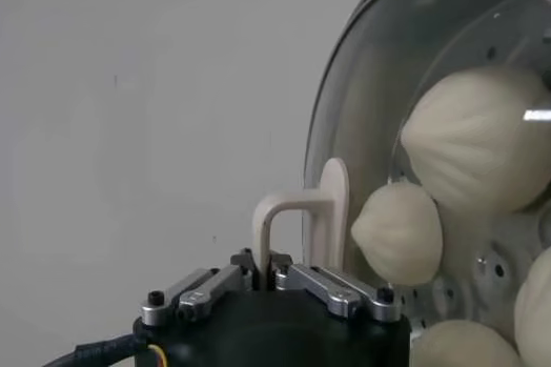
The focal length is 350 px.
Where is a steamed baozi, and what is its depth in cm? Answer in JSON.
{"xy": [396, 229], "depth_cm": 24.3}
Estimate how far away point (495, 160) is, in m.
0.15
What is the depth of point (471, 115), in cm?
15.8
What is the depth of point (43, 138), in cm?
48.9
